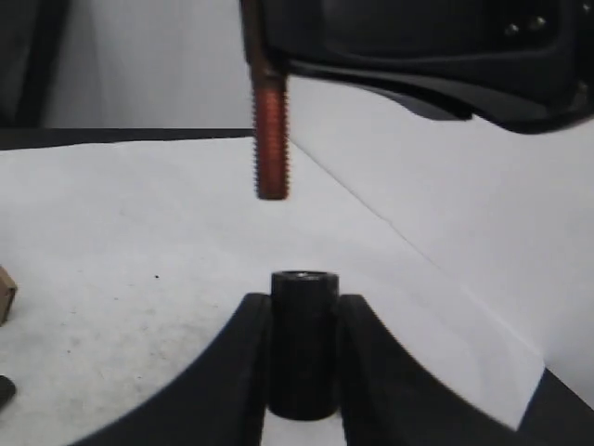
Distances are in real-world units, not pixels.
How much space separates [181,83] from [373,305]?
0.727 m

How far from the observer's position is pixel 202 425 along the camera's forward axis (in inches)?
2.47

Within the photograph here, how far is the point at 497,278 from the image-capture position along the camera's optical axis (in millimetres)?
744

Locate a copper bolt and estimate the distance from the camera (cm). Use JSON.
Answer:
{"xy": [270, 139], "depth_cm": 11.1}

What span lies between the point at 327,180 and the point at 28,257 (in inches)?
21.25

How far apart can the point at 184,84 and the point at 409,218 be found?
0.610m

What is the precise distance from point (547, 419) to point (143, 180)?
0.604 m

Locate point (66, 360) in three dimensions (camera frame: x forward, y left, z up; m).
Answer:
(0.358, 0.179, -0.121)

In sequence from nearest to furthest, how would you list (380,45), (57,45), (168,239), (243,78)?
(380,45)
(168,239)
(243,78)
(57,45)

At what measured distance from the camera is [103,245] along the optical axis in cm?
46.9

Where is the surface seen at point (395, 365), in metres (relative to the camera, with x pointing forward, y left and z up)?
(0.082, -0.017, -0.029)

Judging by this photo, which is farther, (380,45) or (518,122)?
(518,122)

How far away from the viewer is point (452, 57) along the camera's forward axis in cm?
10.8

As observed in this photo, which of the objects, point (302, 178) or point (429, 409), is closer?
point (429, 409)

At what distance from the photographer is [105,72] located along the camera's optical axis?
4.077 ft

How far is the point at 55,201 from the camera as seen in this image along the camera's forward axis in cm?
48.6

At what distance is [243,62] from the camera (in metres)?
0.949

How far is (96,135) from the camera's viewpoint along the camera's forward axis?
0.622 metres
